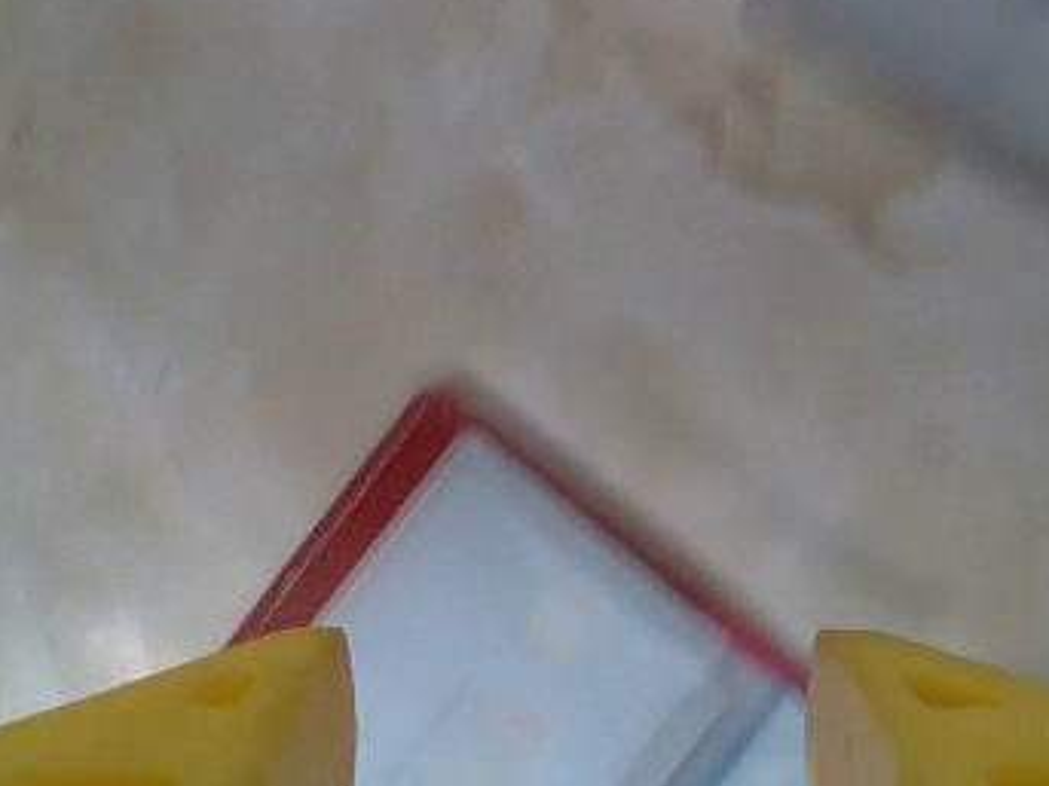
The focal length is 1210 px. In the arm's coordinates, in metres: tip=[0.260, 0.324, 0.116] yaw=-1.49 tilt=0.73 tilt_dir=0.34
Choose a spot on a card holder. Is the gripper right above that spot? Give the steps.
Card holder: at (518, 665)
Spot straight below the gripper: (718, 615)
Offset right in the picture ≈ -0.032 m
Offset up in the picture ≈ -0.007 m
Picture right, in the arm's axes = (cos(yaw), sin(yaw)) = (cos(-1.49), sin(-1.49)) = (0.081, -0.997)
Picture up, in the arm's axes = (-sin(yaw), cos(yaw)) = (0.997, 0.081)
Move = offset right · picture right + offset up · picture up = -0.032 · (0.081, -0.997) + (-0.007) · (0.997, 0.081) = (-0.010, 0.031) m
Goal = tip + move = (0.260, 0.324) + (-0.010, 0.031) = (0.250, 0.355) m
Distance to move = √((-0.010)² + 0.031²) = 0.033 m
Lined up (within 0.02 m)? 0.033 ≥ 0.02, so no
